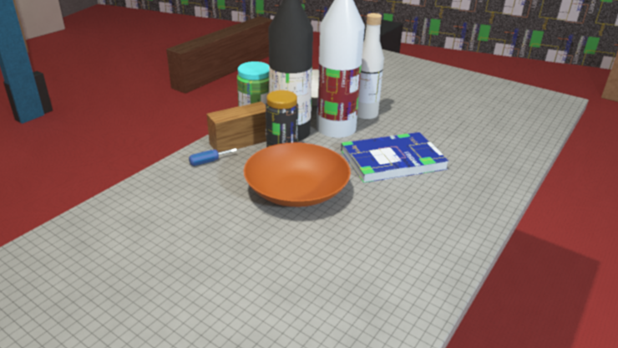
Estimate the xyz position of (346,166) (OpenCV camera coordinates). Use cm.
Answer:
(6.9, -1.3, 94.0)

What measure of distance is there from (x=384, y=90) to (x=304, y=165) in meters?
0.436

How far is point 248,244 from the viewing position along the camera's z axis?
82.0 cm

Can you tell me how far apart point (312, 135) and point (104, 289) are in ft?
1.809

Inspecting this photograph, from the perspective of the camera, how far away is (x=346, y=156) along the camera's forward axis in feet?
3.430

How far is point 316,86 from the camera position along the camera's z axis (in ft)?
4.317

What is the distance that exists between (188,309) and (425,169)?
1.731 ft

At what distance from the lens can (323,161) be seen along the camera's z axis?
989 millimetres

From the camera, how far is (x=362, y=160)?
1.004m

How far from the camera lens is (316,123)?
116.9 cm

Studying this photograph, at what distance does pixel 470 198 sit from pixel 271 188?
36.1 centimetres

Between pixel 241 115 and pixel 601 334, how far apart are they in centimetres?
136.2

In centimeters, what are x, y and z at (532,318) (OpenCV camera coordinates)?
(72.0, 46.3, 169.0)

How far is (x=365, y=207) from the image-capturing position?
90.9 cm

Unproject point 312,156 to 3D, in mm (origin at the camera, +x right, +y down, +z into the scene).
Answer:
(7, -33, 999)

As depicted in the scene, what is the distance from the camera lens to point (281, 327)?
686mm

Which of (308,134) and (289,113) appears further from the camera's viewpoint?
(308,134)

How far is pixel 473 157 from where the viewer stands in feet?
3.480

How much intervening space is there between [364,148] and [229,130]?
10.82 inches

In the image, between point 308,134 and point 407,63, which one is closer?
point 308,134

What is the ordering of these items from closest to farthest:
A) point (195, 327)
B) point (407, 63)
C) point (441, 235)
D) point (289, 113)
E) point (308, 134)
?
point (195, 327)
point (441, 235)
point (289, 113)
point (308, 134)
point (407, 63)

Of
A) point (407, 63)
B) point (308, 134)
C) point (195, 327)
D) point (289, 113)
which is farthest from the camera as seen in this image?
point (407, 63)

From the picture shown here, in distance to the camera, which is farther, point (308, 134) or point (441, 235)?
point (308, 134)
